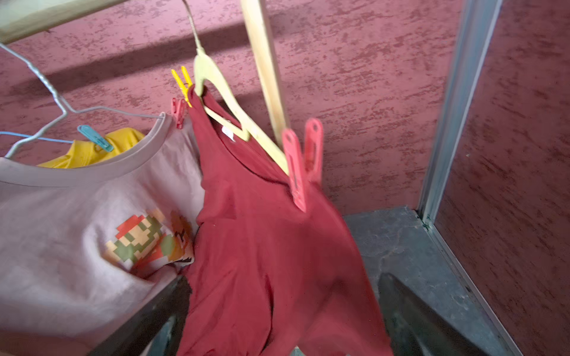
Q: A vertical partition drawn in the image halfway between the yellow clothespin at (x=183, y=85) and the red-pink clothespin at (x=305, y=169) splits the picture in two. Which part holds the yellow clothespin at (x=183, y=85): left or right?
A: Left.
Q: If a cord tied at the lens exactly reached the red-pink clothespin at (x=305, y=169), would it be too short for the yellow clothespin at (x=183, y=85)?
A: Yes.
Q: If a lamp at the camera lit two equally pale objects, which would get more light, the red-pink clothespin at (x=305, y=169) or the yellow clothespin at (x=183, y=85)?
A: The red-pink clothespin.
